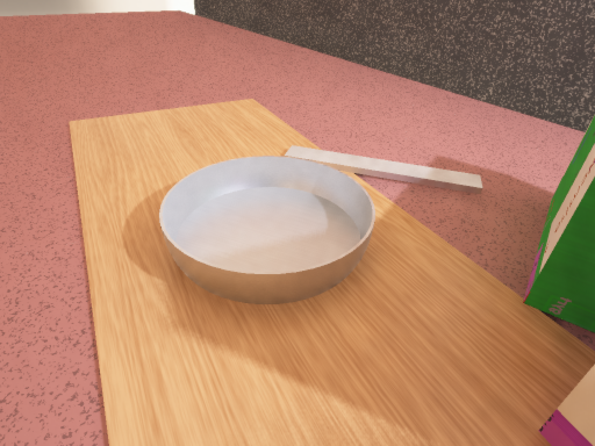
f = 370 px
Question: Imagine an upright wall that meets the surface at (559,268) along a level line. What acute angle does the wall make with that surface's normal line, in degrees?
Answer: 90

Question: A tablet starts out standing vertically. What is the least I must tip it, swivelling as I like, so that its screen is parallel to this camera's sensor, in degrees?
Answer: 36

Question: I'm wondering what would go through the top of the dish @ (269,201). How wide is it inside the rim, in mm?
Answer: 138

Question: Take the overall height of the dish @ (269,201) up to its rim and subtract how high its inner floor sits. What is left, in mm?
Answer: 26

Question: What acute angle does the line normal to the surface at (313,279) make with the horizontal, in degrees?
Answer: 4

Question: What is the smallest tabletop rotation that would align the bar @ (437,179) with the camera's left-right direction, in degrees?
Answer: 17

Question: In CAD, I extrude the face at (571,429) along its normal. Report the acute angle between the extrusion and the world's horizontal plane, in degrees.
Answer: 0

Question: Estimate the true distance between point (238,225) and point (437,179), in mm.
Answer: 185

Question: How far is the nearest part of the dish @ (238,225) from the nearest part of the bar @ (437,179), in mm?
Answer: 49

